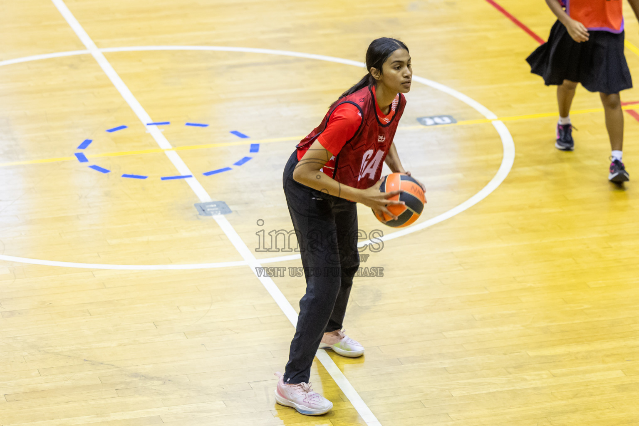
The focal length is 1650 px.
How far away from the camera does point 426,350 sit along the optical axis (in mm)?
8656

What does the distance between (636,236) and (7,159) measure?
4787 mm

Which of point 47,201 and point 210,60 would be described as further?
point 210,60

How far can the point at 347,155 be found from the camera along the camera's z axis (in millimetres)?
7187

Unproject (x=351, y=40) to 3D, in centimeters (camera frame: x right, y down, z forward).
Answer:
(34, -181, 1733)

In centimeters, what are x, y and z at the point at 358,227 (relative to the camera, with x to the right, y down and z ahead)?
(27, 10, 1113)

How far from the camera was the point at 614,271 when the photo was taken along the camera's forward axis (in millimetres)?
10039

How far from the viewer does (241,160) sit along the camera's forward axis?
12656mm

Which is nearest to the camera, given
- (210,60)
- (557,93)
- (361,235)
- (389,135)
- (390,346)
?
(389,135)

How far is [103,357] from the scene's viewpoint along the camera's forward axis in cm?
842

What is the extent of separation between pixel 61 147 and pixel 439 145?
3.00m

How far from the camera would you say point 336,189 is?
6.99 metres

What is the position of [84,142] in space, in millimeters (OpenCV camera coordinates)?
(-1861, -562, 13062)

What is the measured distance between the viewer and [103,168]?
1229 centimetres

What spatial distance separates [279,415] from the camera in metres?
7.68

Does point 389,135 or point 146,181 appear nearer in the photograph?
point 389,135

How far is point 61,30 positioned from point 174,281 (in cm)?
841

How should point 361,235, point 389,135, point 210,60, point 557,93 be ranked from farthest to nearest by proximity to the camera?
point 210,60 → point 557,93 → point 361,235 → point 389,135

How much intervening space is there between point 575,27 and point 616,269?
2165 millimetres

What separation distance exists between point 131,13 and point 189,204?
7.73m

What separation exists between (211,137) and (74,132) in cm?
112

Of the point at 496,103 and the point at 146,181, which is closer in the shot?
the point at 146,181

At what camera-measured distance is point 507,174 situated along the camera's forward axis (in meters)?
12.3
